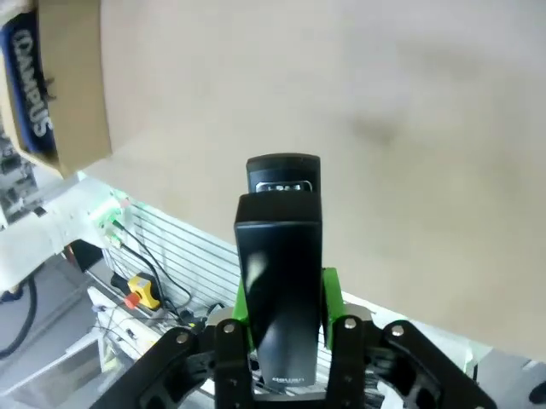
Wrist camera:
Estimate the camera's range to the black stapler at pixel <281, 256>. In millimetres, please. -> 101mm
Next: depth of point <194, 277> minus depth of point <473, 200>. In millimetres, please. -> 483mm
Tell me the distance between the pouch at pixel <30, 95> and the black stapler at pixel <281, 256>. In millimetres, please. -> 442mm
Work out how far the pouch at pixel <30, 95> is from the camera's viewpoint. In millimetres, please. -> 314mm
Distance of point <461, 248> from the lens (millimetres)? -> 233mm
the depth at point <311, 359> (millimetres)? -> 120mm
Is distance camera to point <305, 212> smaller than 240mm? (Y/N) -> Y
